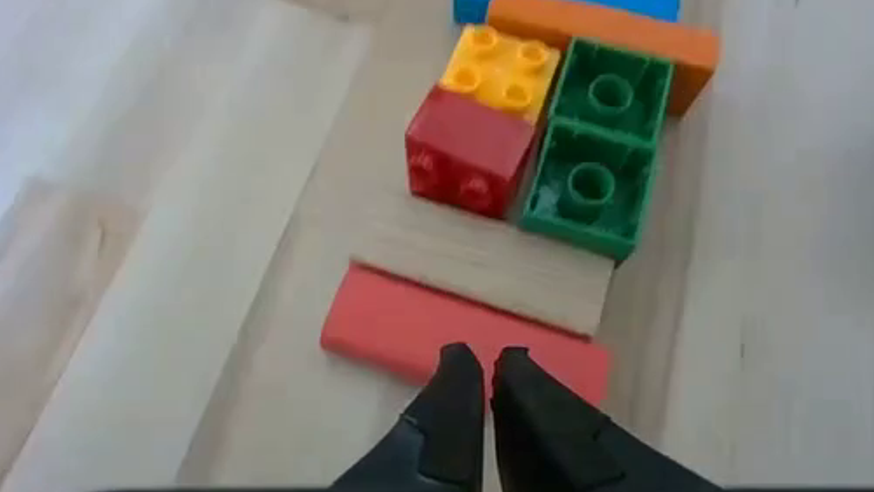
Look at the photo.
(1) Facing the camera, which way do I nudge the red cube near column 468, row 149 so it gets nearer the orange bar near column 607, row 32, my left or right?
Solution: left
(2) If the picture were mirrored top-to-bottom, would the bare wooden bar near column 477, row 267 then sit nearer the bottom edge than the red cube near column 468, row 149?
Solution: no
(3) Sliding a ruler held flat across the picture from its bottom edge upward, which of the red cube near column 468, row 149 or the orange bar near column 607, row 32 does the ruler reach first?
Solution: the red cube
